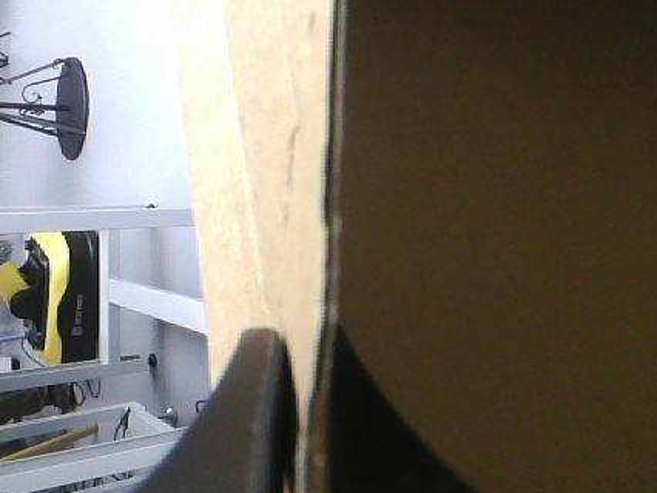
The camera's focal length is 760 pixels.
For the spot at (245, 459) versus the spot at (20, 284), closer to the camera is the spot at (245, 459).
For the spot at (341, 487) versus the spot at (108, 318), closer to the camera is the spot at (341, 487).
For the spot at (73, 344) versus the spot at (343, 441), closer to the camera is the spot at (343, 441).
The segment joining the spot at (26, 285) and the spot at (245, 459) has a length of 3.58m.
The spot at (20, 284) and the spot at (108, 318) are 0.46m apart.
The spot at (26, 285) is at a depth of 3.39m.
